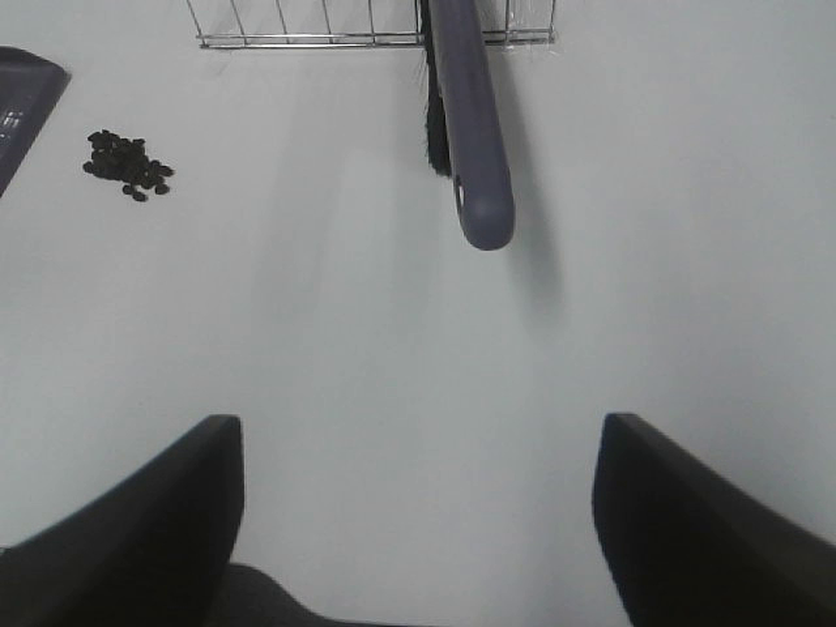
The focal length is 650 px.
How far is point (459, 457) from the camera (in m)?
0.40
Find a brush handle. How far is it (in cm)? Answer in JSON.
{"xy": [464, 118], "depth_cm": 33.2}
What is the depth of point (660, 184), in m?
0.47
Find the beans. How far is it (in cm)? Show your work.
Position in the image: (126, 163)
Endpoints: (118, 181), (143, 139)
Span in the image = √((143 − 118)² + (181 − 139)²) = 49 px
Real span ≈ 4.0 cm
Depth = focal length × real span / span in the image = 650 × 4.0 / 49 = 53.1 cm
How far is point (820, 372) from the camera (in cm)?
40.7
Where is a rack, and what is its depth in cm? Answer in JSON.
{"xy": [325, 25], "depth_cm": 56.8}
